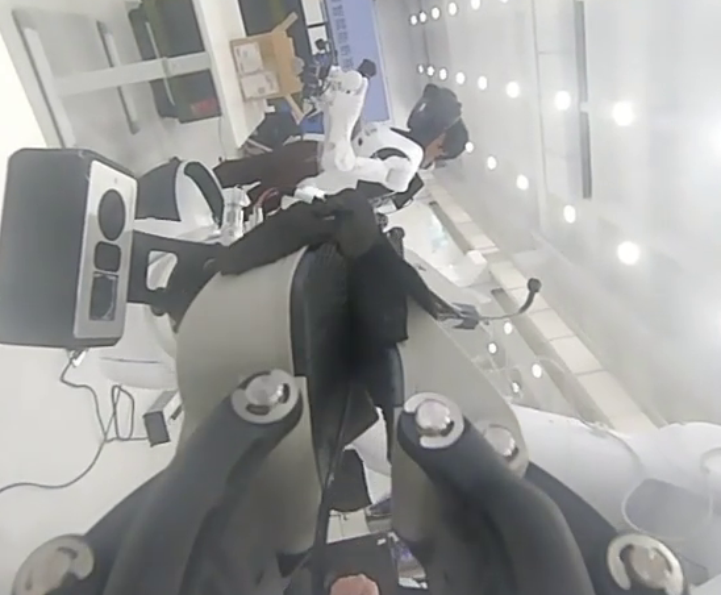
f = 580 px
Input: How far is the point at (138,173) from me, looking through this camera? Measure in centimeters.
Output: About 263.4 cm
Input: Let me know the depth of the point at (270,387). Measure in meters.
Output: About 0.094 m
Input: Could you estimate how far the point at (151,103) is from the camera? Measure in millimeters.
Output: About 2906 mm
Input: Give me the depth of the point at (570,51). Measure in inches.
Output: About 241.4 in
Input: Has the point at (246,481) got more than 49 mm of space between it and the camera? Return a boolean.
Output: True
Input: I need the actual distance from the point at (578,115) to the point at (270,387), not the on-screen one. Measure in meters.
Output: About 6.771 m
